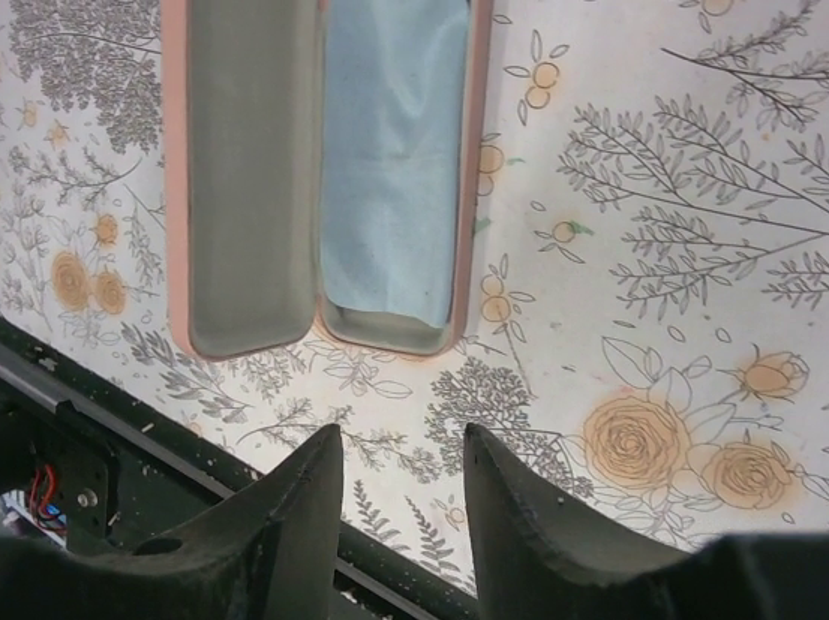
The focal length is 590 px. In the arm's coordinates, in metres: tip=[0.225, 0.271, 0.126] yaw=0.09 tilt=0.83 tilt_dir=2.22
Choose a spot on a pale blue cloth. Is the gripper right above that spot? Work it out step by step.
Pale blue cloth: pixel (393, 149)
Going straight down, the gripper lands at: (538, 364)
Offset right in the picture ≈ -0.063 m
Offset up in the picture ≈ 0.090 m
Picture right, in the arm's axes = (cos(yaw), sin(yaw)) = (cos(0.09), sin(0.09)) = (0.996, 0.090)
Picture up, in the arm's axes = (-sin(yaw), cos(yaw)) = (-0.090, 0.996)
Move = offset right · picture right + offset up · picture up = -0.063 · (0.996, 0.090) + 0.090 · (-0.090, 0.996) = (-0.071, 0.084) m
Goal = tip + move = (0.225, 0.271) + (-0.071, 0.084) = (0.154, 0.355) m
Distance to move = √((-0.071)² + 0.084²) = 0.110 m
Lined up (within 0.02 m)? 0.110 ≥ 0.02, so no
